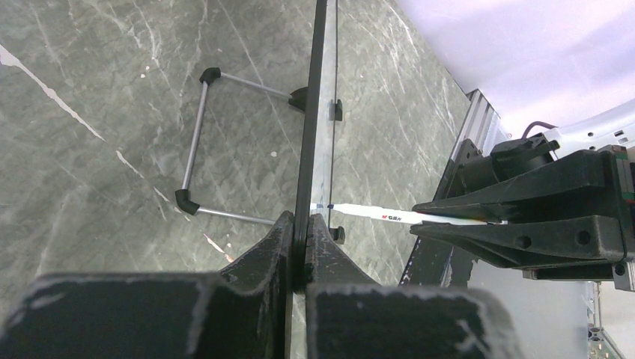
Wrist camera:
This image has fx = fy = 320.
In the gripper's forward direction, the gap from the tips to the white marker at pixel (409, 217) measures 5.4 centimeters.
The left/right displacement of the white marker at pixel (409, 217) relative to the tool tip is 7.6 centimeters right.
